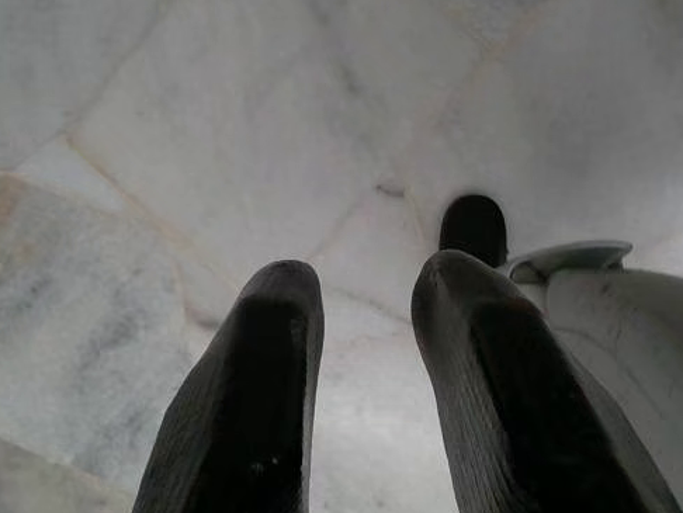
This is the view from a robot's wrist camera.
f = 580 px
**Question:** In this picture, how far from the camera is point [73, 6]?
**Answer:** 27.2in.

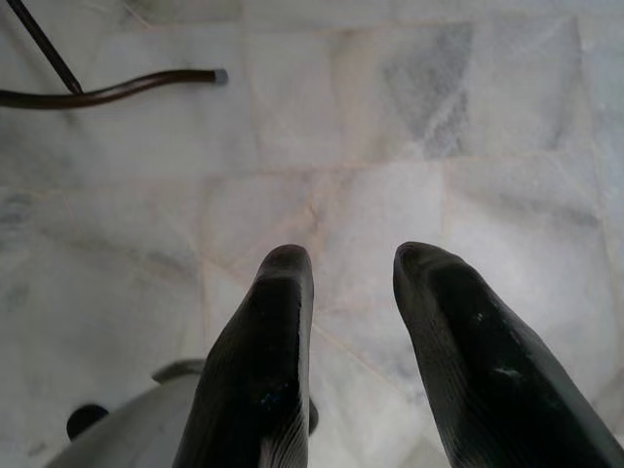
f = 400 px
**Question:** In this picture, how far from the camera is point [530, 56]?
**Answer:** 27.8in.

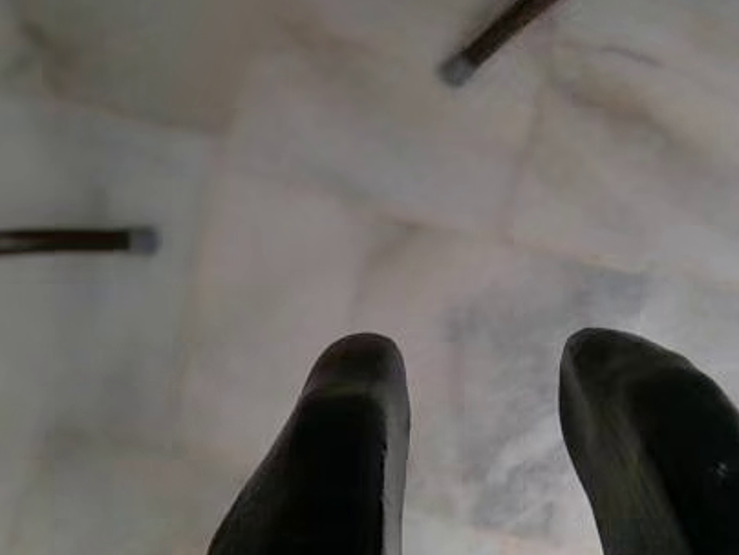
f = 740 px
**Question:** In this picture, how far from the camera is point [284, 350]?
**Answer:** 26.8in.

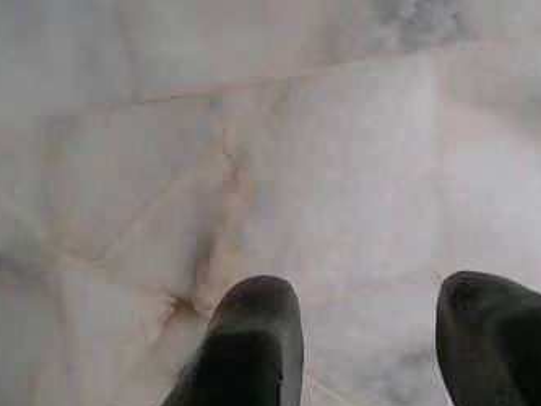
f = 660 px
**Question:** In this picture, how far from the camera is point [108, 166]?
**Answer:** 27.8in.

